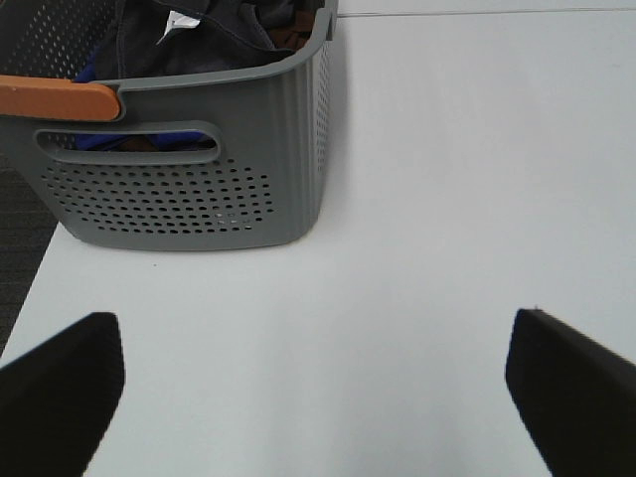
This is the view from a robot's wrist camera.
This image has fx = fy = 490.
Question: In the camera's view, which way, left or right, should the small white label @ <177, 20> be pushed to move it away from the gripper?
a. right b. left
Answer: b

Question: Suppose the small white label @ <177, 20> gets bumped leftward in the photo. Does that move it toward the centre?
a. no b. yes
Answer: a

